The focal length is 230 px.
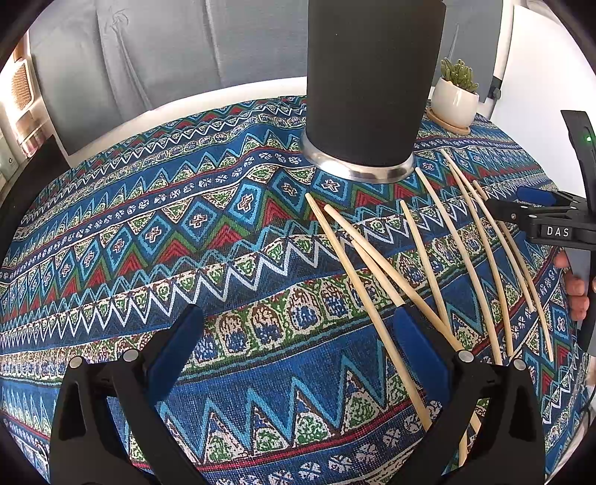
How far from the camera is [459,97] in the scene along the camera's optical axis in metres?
0.220

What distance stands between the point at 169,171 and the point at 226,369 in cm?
18.6

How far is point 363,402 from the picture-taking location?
8.7 centimetres

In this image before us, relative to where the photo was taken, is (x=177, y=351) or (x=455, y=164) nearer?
(x=177, y=351)

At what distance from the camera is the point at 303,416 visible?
84mm

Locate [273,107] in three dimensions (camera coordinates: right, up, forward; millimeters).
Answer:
(-30, 173, 253)

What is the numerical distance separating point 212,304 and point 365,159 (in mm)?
153

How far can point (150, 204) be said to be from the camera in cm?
16.5

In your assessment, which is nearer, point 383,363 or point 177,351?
point 177,351

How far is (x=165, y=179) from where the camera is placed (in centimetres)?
18.5

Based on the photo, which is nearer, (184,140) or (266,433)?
(266,433)

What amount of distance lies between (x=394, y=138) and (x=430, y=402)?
0.180m

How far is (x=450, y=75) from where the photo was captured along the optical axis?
0.215m

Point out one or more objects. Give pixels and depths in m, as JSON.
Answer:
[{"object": "bright patterned cloth", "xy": [157, 238], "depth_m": 0.143}, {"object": "tall black holder", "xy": [371, 82], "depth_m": 0.120}]

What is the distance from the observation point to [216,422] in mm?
80

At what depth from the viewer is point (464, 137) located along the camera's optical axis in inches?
10.10

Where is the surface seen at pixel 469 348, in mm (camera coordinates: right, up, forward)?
(102, -62, 97)

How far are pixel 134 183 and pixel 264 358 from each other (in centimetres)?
20.9
